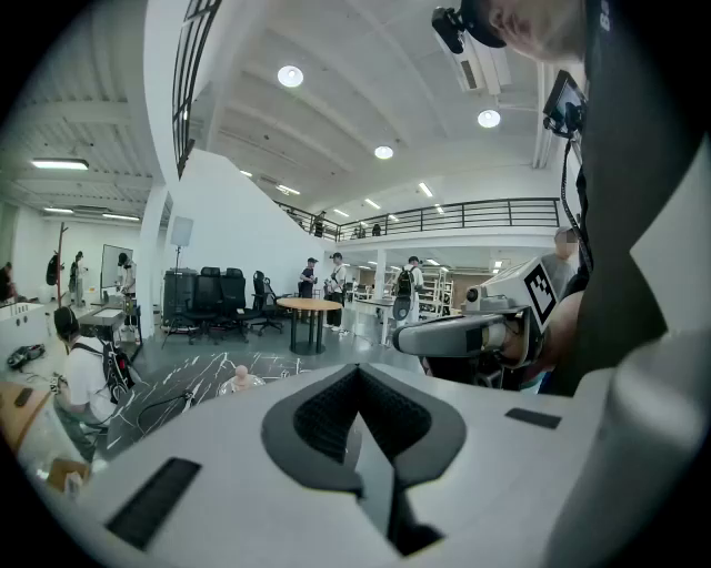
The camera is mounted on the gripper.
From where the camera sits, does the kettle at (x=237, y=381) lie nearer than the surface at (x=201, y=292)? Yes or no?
Yes

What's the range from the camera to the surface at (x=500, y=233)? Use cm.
The surface at (x=500, y=233) sits about 327.0 cm away.

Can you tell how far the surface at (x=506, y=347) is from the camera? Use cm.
Around 13.4 cm.

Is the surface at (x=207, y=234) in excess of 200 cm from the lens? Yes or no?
Yes

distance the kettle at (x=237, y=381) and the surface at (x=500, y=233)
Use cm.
Looks like 502.1 cm.

